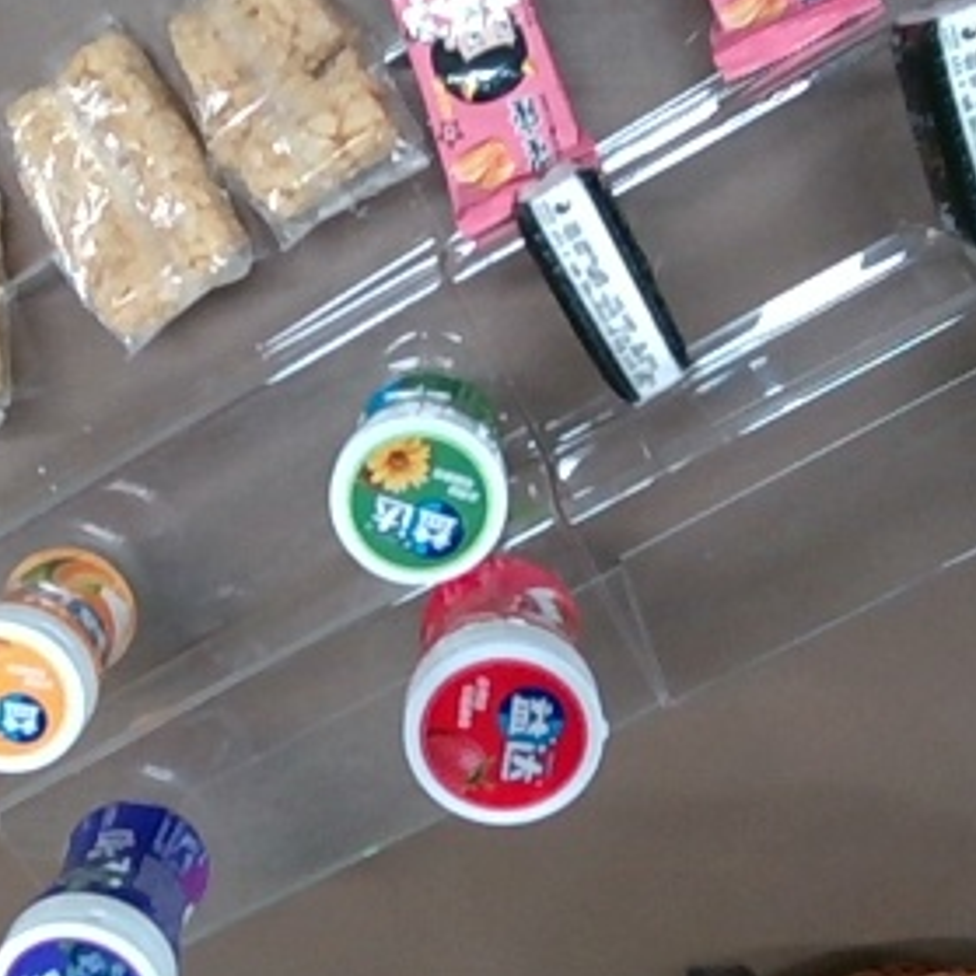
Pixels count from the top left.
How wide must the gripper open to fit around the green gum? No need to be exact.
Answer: 5 cm, roughly.
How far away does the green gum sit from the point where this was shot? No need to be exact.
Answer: Looks like 41 cm.
